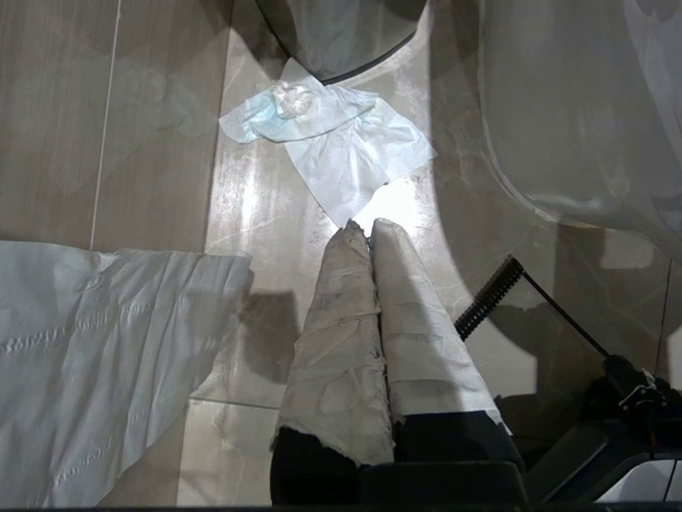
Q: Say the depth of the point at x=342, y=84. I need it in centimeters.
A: 59.4 cm
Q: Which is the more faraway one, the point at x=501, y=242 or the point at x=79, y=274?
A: the point at x=501, y=242
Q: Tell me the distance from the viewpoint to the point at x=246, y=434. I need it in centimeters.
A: 61.1 cm
